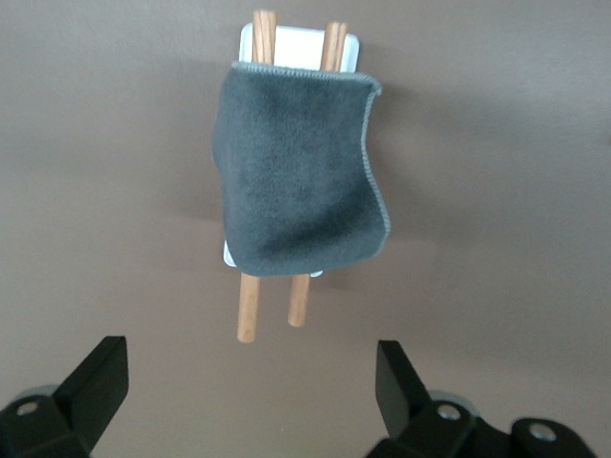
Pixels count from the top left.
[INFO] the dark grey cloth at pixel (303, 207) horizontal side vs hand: right
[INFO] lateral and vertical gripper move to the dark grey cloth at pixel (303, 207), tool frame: 3 cm to the right; 4 cm up
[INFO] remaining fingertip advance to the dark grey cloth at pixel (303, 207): 15 cm
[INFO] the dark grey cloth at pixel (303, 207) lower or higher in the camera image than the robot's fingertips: higher
